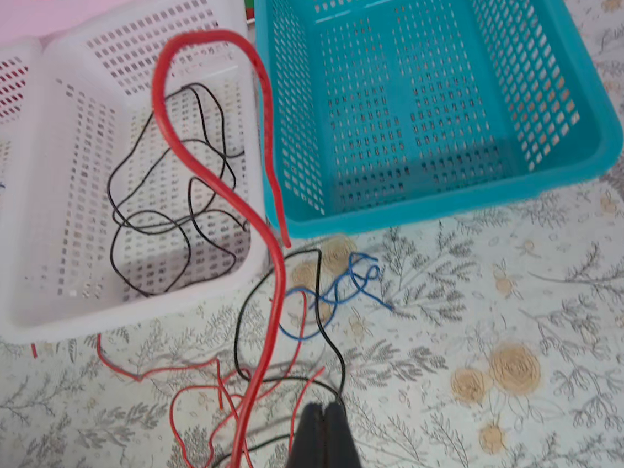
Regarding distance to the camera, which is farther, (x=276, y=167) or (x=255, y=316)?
(x=255, y=316)

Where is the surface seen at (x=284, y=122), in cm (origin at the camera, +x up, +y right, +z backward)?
(10.1, -2.6, -35.2)

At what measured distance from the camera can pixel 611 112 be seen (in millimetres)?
251

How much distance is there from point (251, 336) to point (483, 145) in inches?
11.90

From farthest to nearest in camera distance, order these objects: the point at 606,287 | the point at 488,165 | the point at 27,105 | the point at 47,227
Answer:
1. the point at 27,105
2. the point at 47,227
3. the point at 488,165
4. the point at 606,287

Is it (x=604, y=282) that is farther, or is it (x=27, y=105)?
(x=27, y=105)

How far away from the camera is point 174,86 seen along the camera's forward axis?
0.51m

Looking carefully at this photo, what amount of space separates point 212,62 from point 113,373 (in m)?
0.37

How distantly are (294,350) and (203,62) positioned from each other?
0.36m

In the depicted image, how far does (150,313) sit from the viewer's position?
306 millimetres

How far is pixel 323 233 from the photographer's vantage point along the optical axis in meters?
0.29

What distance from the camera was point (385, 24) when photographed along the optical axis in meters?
0.46

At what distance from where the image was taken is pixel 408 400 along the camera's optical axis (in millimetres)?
330

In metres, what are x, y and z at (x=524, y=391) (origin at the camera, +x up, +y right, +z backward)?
(-0.121, 0.178, -0.308)

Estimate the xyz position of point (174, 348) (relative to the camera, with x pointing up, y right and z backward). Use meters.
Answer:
(-0.113, -0.147, -0.407)

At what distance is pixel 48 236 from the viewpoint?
0.40m

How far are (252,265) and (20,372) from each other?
36.0cm

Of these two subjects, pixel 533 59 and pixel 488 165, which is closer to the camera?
pixel 533 59

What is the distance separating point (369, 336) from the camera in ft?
1.17

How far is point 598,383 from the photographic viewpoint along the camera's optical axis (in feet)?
0.97

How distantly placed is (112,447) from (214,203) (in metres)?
0.26

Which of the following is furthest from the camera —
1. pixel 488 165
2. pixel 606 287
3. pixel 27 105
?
pixel 27 105

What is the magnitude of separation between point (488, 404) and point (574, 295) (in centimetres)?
11.6
